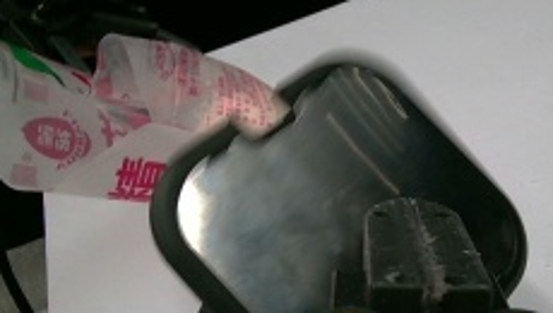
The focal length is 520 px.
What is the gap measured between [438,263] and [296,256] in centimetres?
5.4

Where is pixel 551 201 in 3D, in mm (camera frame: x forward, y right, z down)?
(257, 145, 23)

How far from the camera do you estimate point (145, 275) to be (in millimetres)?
308

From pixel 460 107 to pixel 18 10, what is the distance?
30.0cm

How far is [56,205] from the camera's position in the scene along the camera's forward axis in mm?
403

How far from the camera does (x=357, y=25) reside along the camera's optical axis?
52.7cm

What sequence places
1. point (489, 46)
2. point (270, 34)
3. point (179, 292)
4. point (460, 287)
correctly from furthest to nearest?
point (270, 34) → point (489, 46) → point (179, 292) → point (460, 287)

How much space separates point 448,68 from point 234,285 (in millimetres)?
326

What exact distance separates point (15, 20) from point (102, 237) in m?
0.152

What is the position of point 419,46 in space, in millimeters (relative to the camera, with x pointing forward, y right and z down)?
(447, 124, -94)

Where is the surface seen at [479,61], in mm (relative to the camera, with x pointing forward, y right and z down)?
(396, 158, -75)

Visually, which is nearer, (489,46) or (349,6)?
(489,46)

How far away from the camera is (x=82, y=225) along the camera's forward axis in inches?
14.65

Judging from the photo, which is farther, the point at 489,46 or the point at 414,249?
the point at 489,46

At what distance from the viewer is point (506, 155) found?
11.74 inches

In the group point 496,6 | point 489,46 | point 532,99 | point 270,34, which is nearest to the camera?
point 532,99

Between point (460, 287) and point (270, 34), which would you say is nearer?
point (460, 287)

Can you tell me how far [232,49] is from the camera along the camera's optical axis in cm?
56.9

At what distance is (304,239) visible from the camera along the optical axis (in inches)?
5.18

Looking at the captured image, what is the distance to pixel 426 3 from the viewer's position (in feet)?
1.722

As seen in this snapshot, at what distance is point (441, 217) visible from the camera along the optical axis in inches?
3.90

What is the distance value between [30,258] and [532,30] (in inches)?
60.41

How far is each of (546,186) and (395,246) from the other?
22.1 centimetres
